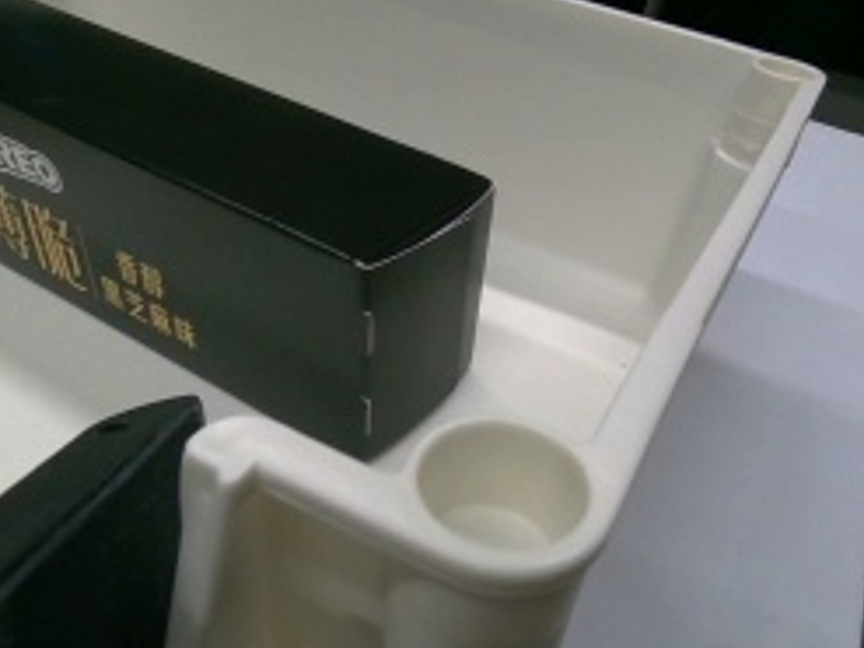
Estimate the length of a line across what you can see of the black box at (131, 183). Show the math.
Actual size ≈ 6.7 cm
Edge pixels: (84, 305), (179, 60)
Apparent size = √((179 − 84)² + (305 − 60)²) = 263 px
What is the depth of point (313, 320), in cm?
15.3
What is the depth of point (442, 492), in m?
0.076
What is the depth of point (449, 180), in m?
0.168
